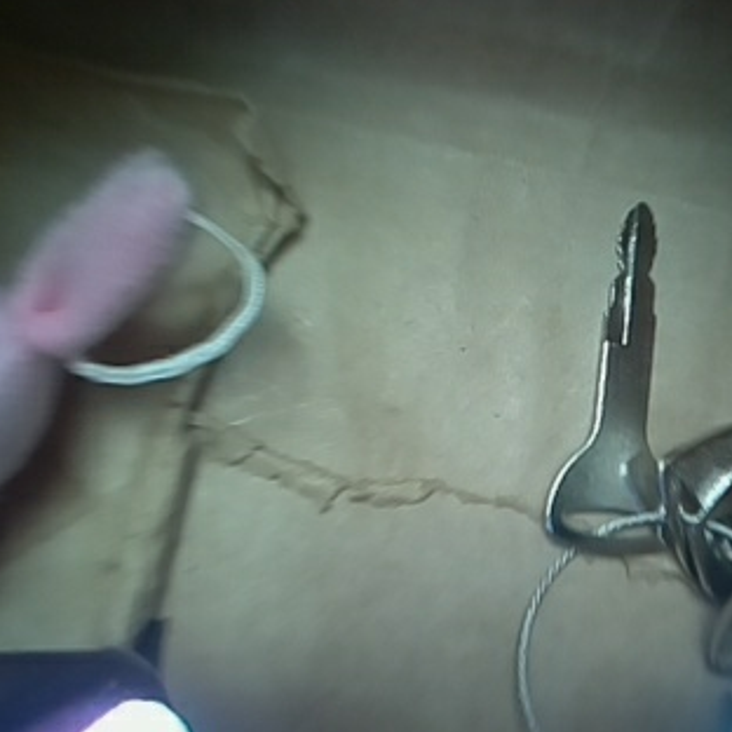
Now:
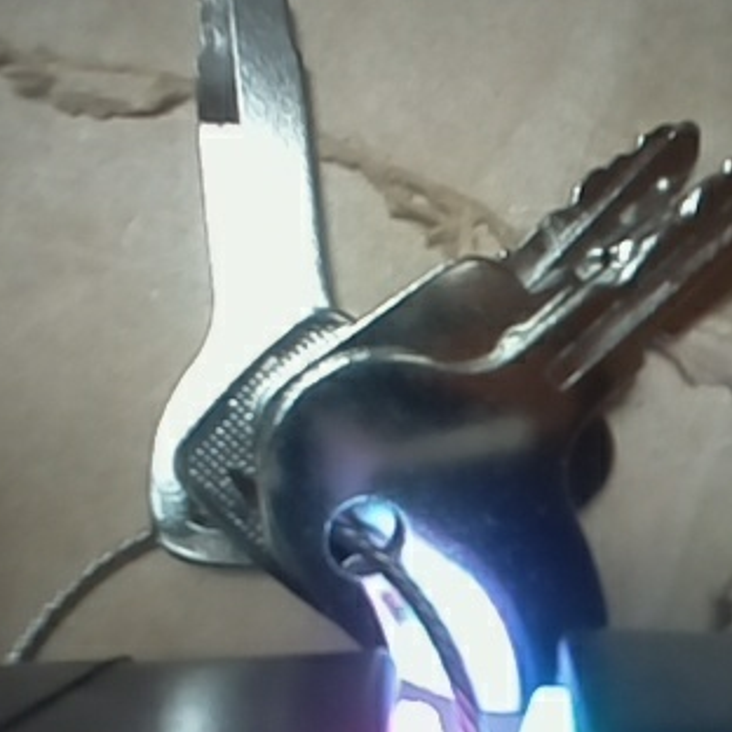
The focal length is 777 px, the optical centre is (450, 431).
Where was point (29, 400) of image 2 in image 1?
[386, 652]
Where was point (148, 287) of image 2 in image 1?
[434, 587]
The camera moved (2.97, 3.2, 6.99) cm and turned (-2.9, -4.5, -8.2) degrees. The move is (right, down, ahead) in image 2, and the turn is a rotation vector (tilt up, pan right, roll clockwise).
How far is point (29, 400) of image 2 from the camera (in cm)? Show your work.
Same point in image 1: (386, 652)
Lens distortion: too large to triangulate
Estimated depth ≈ 6.3 cm
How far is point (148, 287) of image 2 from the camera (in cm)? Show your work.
Same point in image 1: (434, 587)
Lens distortion: small
Without the rotation = (434, 587) rotated by (2.9, 4.5, 8.2) degrees = (476, 547)
Shift in x = 476 - 148 = 328 px
Pixels from centre = 476 - 450 = 26 px
Depth = (focal length × move right - pixels from centre × move ahead) / shift = (777 × 2.97 - 26 × 6.99) / 328 = (2307.69 - 181.74) / 328 = 2125.95 / 328 = 6.5 cm
